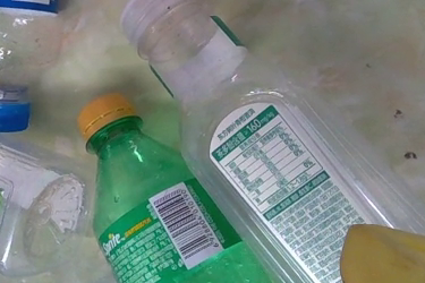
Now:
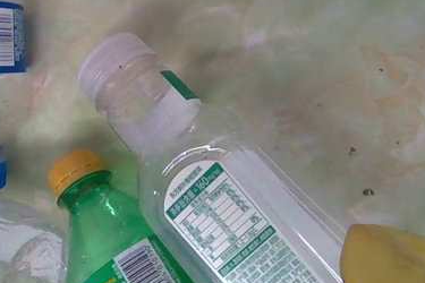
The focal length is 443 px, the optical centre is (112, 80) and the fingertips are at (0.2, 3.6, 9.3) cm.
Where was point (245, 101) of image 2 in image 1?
[289, 58]
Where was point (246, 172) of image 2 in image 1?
[300, 118]
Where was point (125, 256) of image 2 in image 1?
[160, 198]
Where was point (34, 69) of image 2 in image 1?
[65, 13]
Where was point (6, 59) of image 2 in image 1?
out of view
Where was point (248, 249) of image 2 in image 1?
[298, 194]
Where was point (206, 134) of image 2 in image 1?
[259, 77]
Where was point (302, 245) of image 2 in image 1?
[355, 192]
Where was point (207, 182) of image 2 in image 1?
[260, 125]
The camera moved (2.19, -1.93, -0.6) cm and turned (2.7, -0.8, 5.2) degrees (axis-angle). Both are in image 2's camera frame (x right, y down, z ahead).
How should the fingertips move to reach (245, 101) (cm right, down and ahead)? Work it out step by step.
Same point in image 1: (289, 58)
Lens distortion: small
Without the rotation = (289, 58) rotated by (-2.7, 0.8, -5.2) degrees = (294, 63)
Shift in x = 294 - 245 = 49 px
Pixels from centre = 294 - 112 = 182 px
Depth = (focal length × move right - pixels from centre × move ahead) / shift = (443 × 2.19 - 182 × (-0.6)) / 49 = (970.17 - (-109.2)) / 49 = 1079.37 / 49 = 22.0 cm
Right of the camera = (x - centre x) × depth / focal length = (245 - 112) × 22.0 / 443 = 6.6 cm
Down from the camera = (y - centre y) × depth / focal length = (101 - 80) × 22.0 / 443 = 1.0 cm
From the fingertips = (right, down, depth) - fingertips = (6.6, 1.0, 22.0) - (0.2, 3.6, 9.3) = (6.4, -2.6, 12.7) cm
Is that point where the fingertips would close? no
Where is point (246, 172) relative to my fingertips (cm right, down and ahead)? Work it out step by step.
Same point in image 1: (300, 118)
Lens distortion: small
Without the rotation = (300, 118) rotated by (-2.7, 0.8, -5.2) degrees = (312, 122)
Shift in x = 312 - 246 = 66 px
Pixels from centre = 312 - 112 = 200 px
Depth = (focal length × move right - pixels from centre × move ahead) / shift = (443 × 2.19 - 200 × (-0.6)) / 66 = (970.17 - (-120)) / 66 = 1090.17 / 66 = 16.5 cm
Right of the camera = (x - centre x) × depth / focal length = (246 - 112) × 16.5 / 443 = 5.0 cm
Down from the camera = (y - centre y) × depth / focal length = (172 - 80) × 16.5 / 443 = 3.4 cm
From the fingertips = (right, down, depth) - fingertips = (5.0, 3.4, 16.5) - (0.2, 3.6, 9.3) = (4.8, -0.2, 7.2) cm
Is that point where the fingertips would close? no
